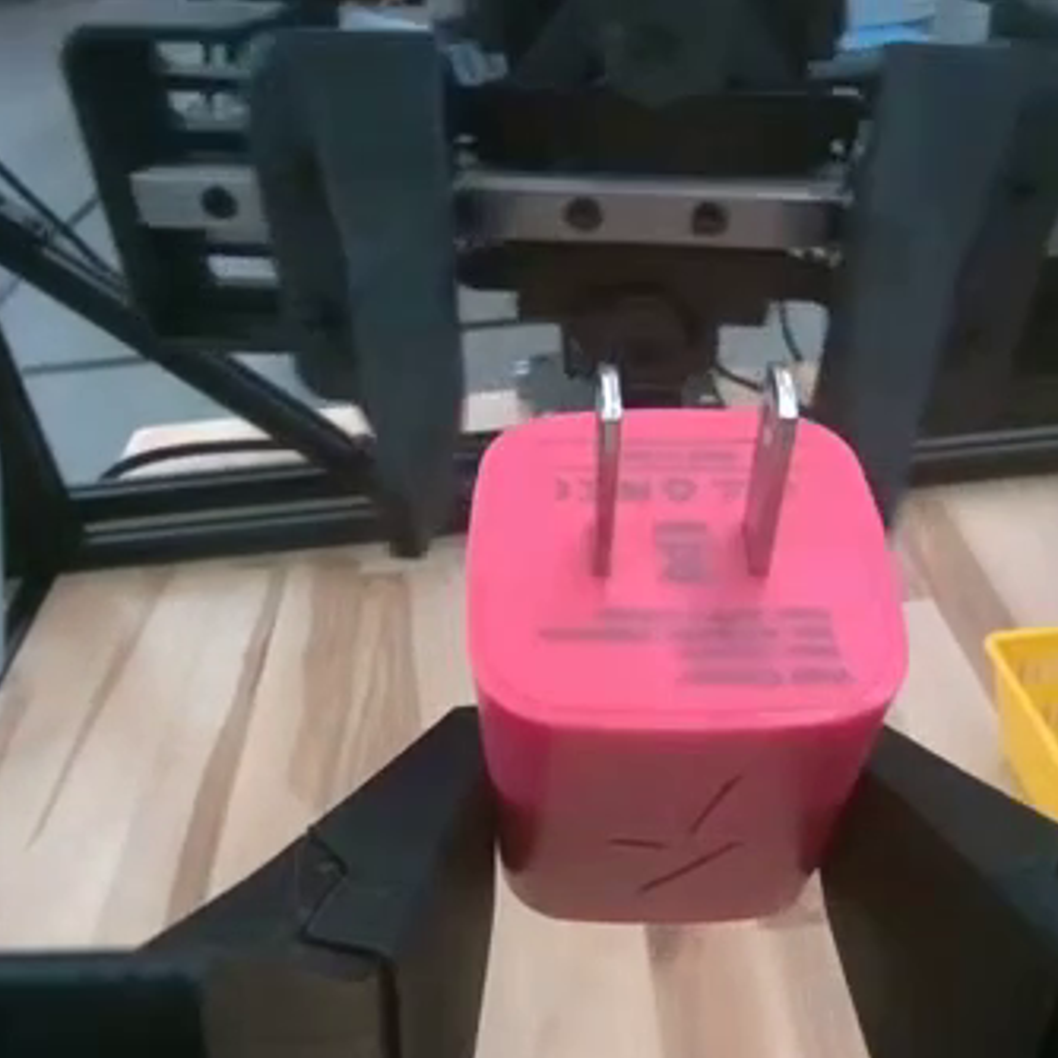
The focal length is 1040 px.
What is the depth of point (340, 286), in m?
0.162
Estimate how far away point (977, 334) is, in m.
0.158
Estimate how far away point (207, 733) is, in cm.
50.1
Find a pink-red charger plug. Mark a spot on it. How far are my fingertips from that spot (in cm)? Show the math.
Where the fingertips would meet: pixel (661, 749), depth ≈ 10.9 cm
Pink-red charger plug: pixel (685, 679), depth ≈ 7.6 cm
Ahead = object depth - fingertip depth = 7.6 - 10.9 = -3.3 cm
Right of the fingertips ≈ -0.1 cm
Down from the fingertips ≈ -1.1 cm
Distance = √(ahead² + right² + down²) = √((-3.3)² + (-0.1)² + (-1.1)²) = 3.5 cm
